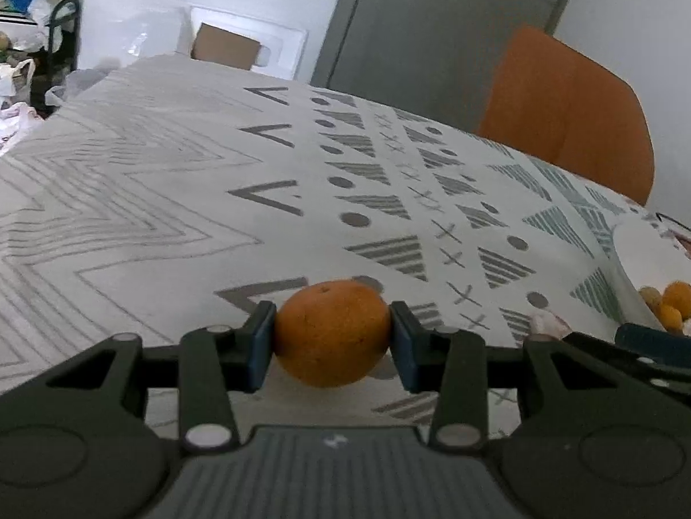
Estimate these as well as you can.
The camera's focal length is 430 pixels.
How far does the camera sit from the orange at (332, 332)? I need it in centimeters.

11.9 centimeters.

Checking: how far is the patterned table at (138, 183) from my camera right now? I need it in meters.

The patterned table at (138, 183) sits about 0.212 meters away.

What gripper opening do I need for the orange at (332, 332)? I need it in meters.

The orange at (332, 332): about 0.035 meters.

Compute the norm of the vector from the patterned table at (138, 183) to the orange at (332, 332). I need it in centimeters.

The distance is about 14.9 centimeters.

